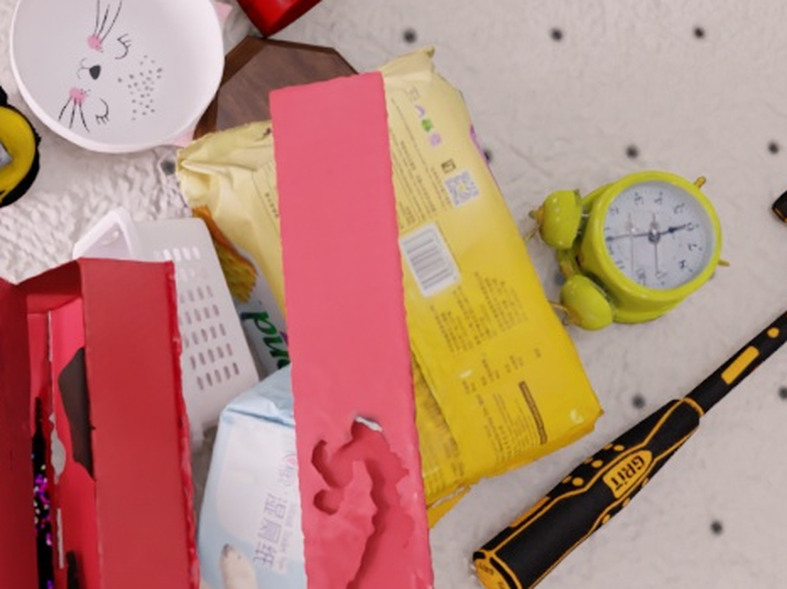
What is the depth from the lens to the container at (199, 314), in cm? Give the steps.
Edge pixels: (117, 207), (239, 394)
Physical size across the view: about 11.7 cm
Size in pixels = sqrt((239 - 117)^2 + (394 - 207)^2) = 223 px
Focal length: about 1550 px
Depth = focal length * physical size / size in pixels = 1550 * 11.7 / 223 = 81.3 cm
